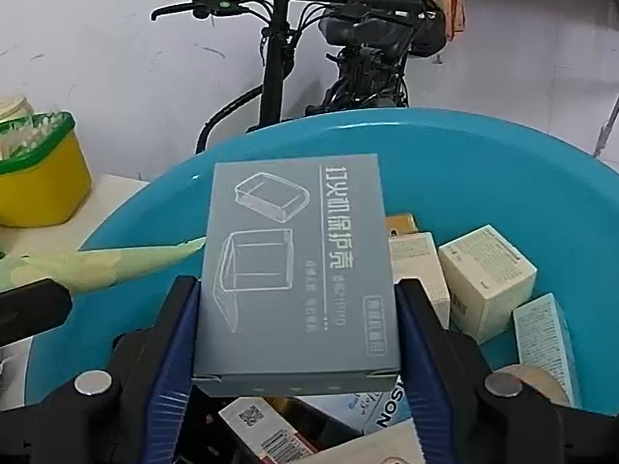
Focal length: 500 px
The grey-blue box has a width of 1.8 inches.
The distance from the camera to the grey-blue box is 4.3 inches.
